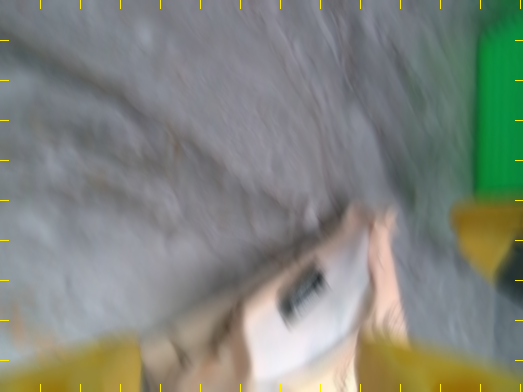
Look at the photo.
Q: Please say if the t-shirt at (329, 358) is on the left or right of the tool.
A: From what I can see, right.
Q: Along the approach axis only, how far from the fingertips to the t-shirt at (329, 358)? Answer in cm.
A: It's 10.2 centimetres.
